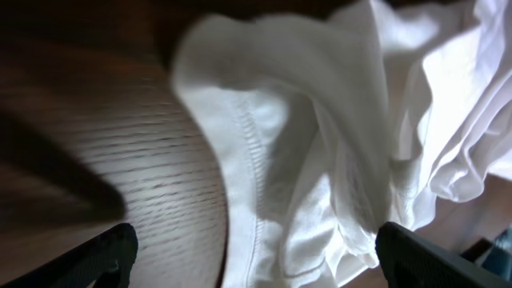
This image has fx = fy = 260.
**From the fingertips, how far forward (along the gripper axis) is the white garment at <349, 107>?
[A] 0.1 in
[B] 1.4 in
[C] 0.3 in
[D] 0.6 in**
[B] 1.4 in

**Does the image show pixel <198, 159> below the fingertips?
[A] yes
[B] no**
[B] no

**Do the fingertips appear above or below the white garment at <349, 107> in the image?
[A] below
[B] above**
[A] below

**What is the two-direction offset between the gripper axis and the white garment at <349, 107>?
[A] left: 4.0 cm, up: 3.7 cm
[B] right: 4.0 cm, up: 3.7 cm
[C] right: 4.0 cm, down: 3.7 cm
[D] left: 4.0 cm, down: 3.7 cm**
[B] right: 4.0 cm, up: 3.7 cm

